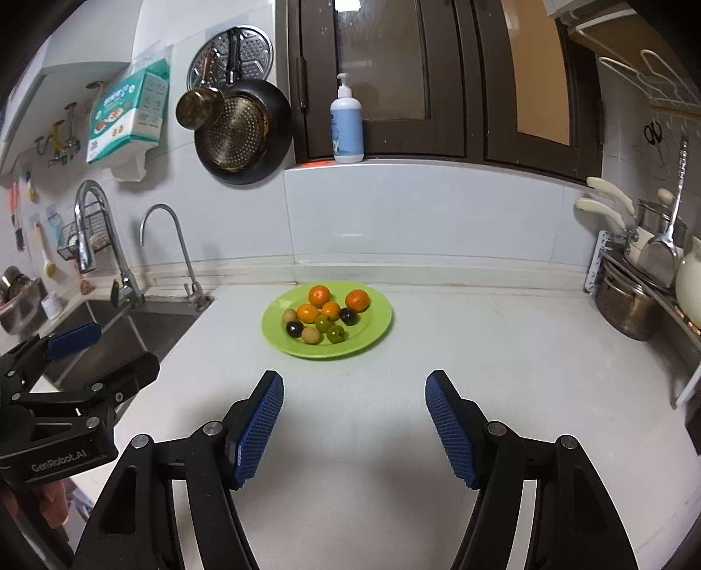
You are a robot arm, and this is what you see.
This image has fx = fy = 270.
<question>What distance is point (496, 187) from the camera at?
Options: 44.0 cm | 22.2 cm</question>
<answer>44.0 cm</answer>
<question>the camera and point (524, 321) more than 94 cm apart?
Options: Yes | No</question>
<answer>No</answer>
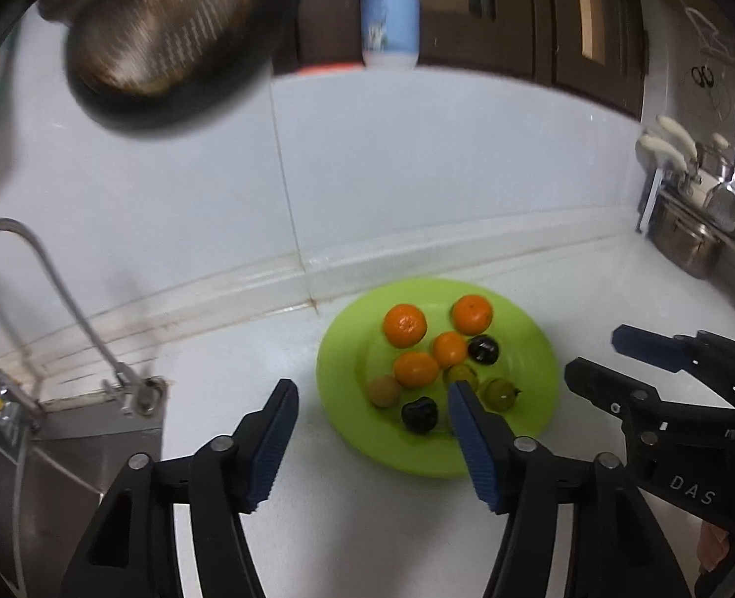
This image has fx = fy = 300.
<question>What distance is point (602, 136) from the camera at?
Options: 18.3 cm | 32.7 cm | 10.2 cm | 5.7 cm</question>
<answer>32.7 cm</answer>
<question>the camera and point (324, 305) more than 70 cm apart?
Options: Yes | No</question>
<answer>No</answer>
